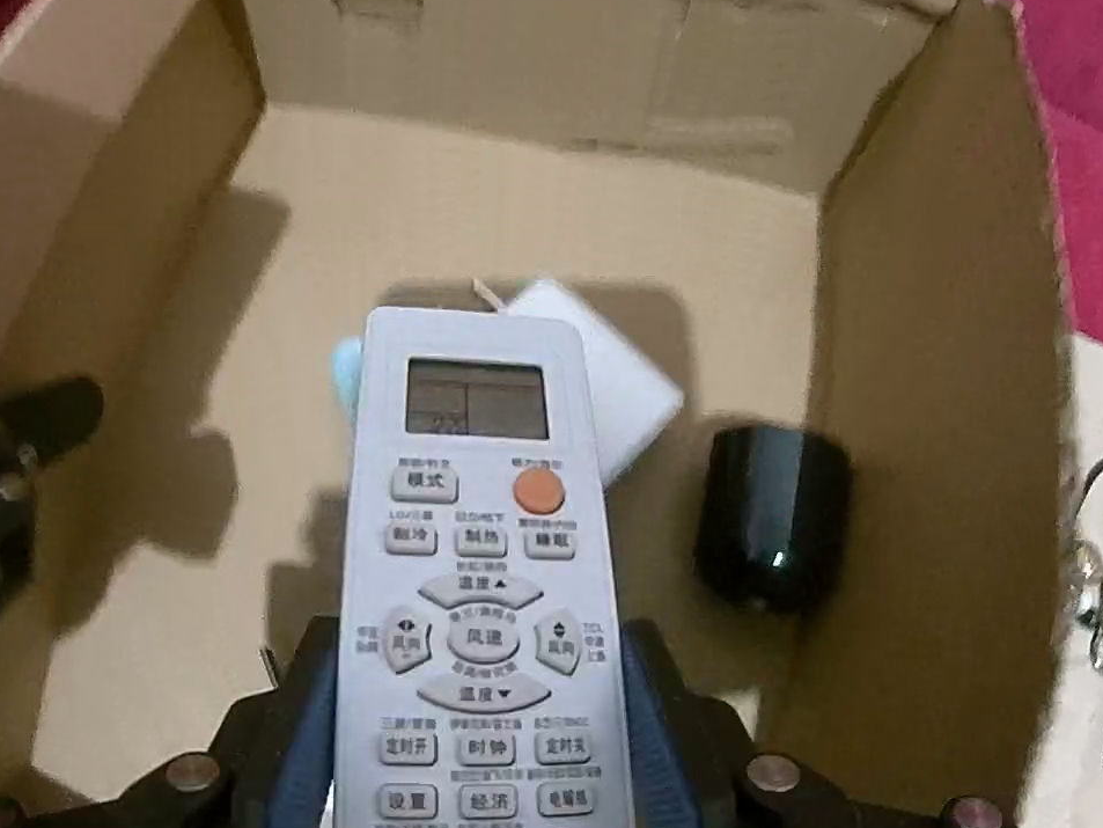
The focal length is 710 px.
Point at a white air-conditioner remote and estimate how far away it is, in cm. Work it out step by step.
Location: (485, 644)
Edges: (339, 662), (618, 662)
Span in the image = 618 - 339 = 279 px
Real span ≈ 4.4 cm
Depth = focal length · real span / span in the image = 710 · 4.4 / 279 = 11.2 cm
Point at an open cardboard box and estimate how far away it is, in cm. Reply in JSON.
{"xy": [1008, 368], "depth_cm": 10.0}
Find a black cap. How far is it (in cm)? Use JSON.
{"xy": [770, 519], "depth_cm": 15.9}
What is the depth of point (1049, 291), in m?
0.089
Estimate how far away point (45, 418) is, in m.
0.143
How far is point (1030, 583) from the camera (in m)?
0.082
